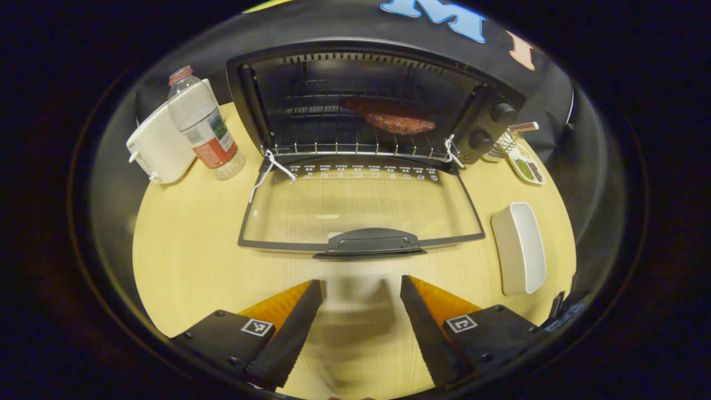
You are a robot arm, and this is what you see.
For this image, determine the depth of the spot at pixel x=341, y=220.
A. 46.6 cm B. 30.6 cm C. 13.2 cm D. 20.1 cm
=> D.
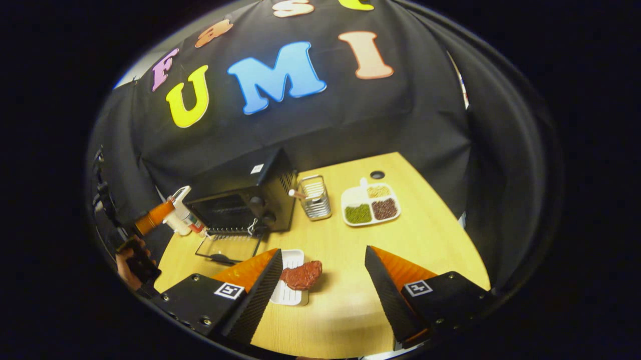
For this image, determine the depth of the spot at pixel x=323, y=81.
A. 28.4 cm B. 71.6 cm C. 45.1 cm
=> C.
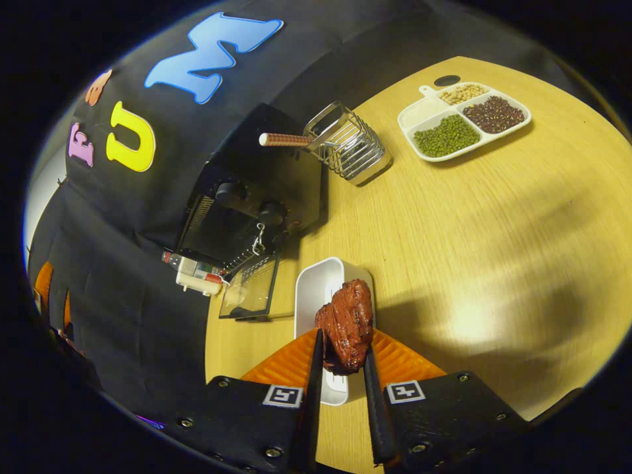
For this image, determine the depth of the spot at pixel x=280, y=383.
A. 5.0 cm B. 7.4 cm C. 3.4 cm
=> B.
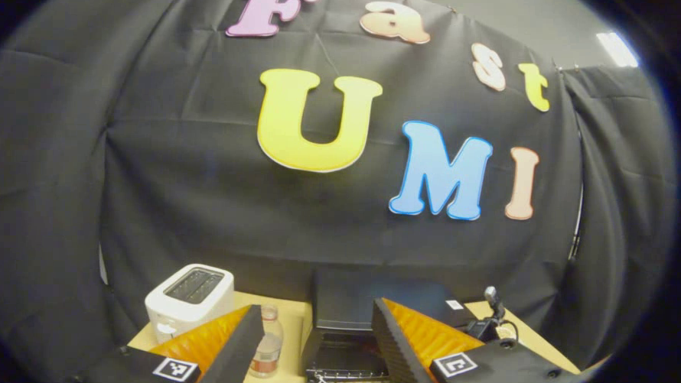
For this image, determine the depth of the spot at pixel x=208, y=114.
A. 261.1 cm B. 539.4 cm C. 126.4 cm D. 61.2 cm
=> D.
